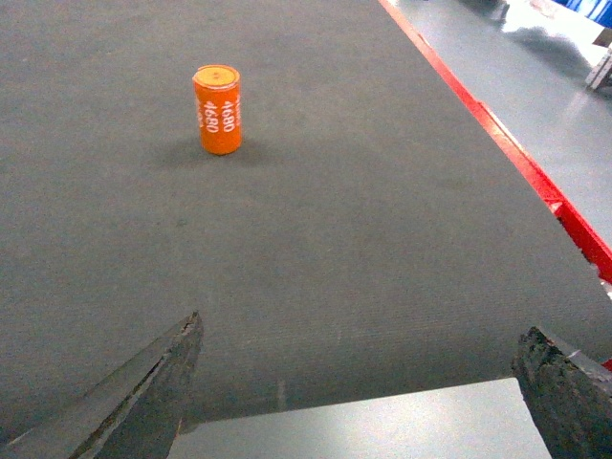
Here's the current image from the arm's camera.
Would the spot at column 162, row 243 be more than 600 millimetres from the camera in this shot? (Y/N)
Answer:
N
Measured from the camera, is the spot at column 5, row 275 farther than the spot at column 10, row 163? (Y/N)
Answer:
N
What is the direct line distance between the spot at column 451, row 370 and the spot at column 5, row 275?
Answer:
347 millimetres
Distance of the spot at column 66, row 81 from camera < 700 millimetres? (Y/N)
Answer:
Y
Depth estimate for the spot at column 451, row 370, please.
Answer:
295 millimetres
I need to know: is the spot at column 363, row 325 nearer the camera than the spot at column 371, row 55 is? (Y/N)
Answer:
Y
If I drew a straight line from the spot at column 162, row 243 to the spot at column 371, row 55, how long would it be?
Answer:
502 millimetres
